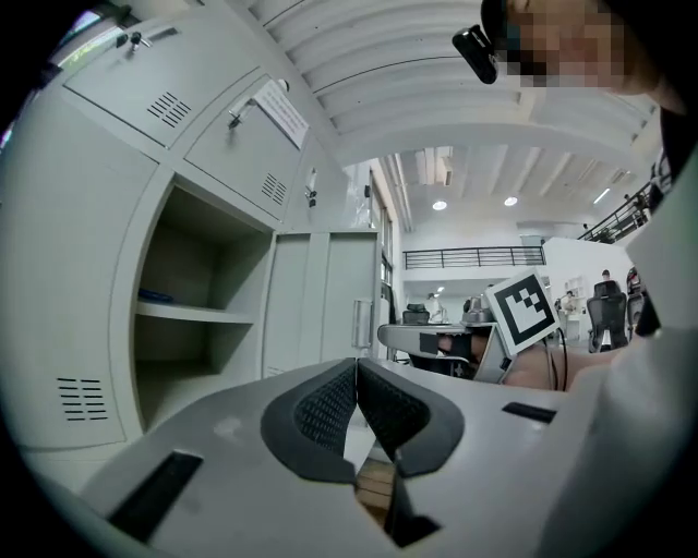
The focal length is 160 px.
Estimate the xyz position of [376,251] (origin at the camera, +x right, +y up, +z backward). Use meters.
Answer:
(0.053, 0.057, -0.338)

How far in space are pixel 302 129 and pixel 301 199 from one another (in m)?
0.273

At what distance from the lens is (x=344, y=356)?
0.987ft

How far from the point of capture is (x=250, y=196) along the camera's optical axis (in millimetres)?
301

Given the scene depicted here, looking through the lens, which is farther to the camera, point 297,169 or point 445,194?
point 445,194

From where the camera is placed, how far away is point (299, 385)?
6.7cm

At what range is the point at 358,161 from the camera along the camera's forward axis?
145.9 cm

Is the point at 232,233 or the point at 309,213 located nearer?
the point at 232,233

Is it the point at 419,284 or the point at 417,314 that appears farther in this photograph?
the point at 419,284

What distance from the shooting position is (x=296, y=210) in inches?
17.17

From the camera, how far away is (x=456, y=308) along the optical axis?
5126mm

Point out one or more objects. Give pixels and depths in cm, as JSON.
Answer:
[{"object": "door", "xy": [327, 294], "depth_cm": 33.3}]

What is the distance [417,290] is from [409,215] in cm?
282.9

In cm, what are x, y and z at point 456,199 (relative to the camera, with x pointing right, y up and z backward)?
(363.7, 273.6, -484.4)

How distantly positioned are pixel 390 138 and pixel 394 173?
358.4 centimetres

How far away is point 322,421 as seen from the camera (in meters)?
0.063

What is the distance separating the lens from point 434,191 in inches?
186.34

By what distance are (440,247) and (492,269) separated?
2071 millimetres
